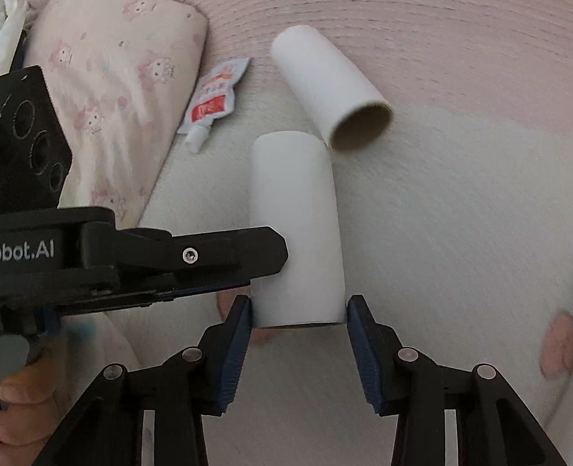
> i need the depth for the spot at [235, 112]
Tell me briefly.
The spot at [235, 112] lies at roughly 21.4 centimetres from the camera.
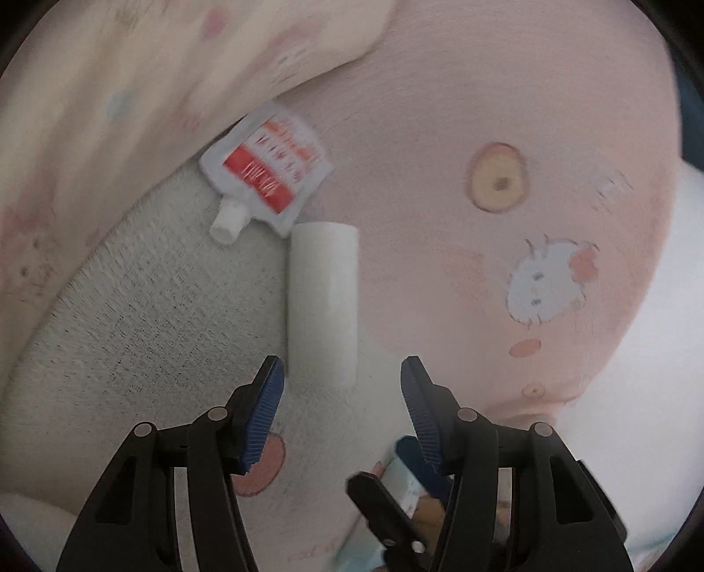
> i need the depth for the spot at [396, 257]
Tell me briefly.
The spot at [396, 257] lies at roughly 25.4 centimetres from the camera.
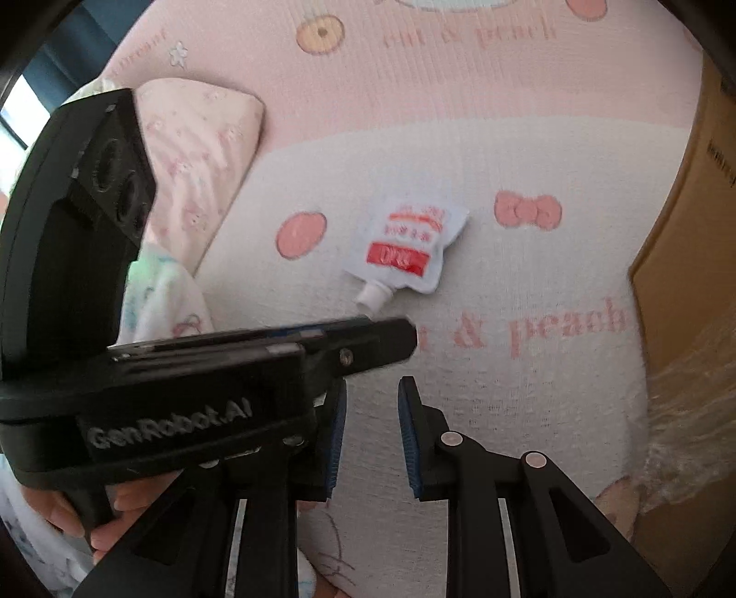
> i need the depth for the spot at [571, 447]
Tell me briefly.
The spot at [571, 447] lies at roughly 16.5 centimetres from the camera.
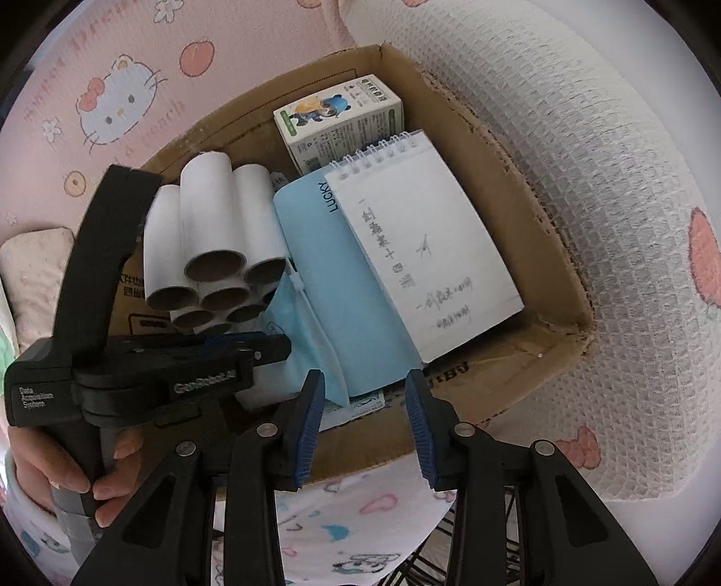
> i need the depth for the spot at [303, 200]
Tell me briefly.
The spot at [303, 200] lies at roughly 18.0 centimetres from the camera.
